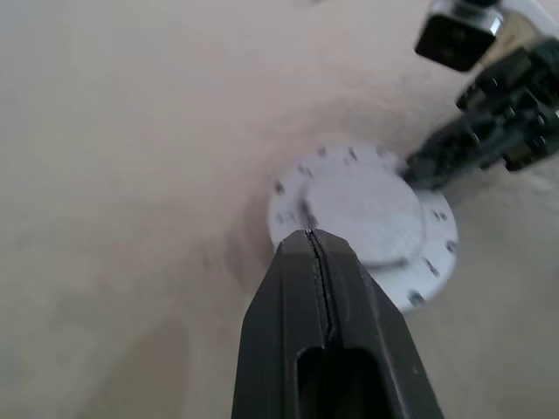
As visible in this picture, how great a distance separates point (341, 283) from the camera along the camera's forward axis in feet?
0.222

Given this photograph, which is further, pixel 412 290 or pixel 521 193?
pixel 521 193

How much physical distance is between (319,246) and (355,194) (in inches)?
3.29

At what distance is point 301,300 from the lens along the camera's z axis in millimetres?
64

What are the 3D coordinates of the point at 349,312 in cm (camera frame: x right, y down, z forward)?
(1.3, 1.8, 6.2)

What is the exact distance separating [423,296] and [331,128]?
13.9 centimetres

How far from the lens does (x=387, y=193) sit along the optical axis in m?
0.160

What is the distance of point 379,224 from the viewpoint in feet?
0.492

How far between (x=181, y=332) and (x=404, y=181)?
0.127 meters

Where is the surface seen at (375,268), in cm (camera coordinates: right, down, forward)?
(4.0, 2.4, 14.3)

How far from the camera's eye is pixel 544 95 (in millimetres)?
163

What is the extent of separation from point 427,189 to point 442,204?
10 millimetres

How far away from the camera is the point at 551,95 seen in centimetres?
16.2

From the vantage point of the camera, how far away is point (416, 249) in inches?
5.73

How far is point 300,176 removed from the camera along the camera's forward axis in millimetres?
174

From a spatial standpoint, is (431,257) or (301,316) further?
(431,257)

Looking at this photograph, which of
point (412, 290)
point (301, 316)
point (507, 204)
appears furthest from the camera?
point (507, 204)
